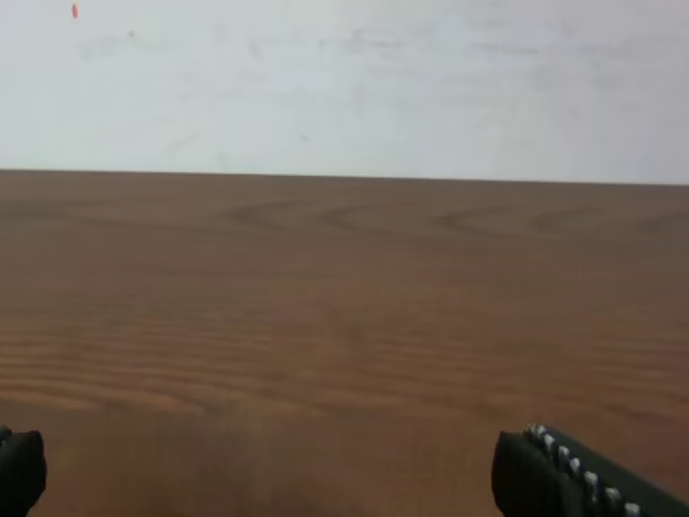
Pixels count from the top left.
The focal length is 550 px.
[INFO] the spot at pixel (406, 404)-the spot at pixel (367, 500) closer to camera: The spot at pixel (367, 500)
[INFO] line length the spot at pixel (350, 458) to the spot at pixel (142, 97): 429 mm
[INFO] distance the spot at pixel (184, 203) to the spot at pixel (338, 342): 248 mm
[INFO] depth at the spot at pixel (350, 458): 294 mm
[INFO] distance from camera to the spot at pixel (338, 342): 376 mm
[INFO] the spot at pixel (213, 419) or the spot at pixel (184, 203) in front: The spot at pixel (213, 419)
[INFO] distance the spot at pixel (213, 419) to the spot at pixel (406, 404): 114 mm
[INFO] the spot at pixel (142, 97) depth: 548 mm
